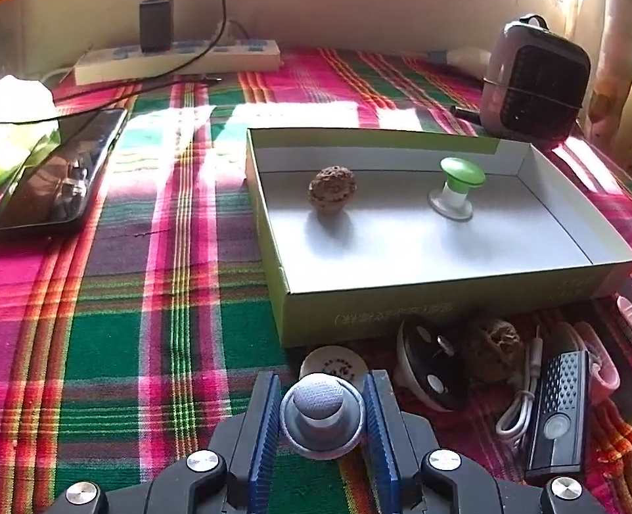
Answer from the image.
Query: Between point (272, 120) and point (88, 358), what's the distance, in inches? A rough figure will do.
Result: Around 10 in.
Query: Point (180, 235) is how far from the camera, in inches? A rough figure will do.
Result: Around 9 in.
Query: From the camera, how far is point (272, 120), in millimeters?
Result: Around 344 mm.
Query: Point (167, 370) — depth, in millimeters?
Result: Around 162 mm.
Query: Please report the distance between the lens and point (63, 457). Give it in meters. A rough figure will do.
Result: Around 0.12 m.
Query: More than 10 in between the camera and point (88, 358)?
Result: Nope.
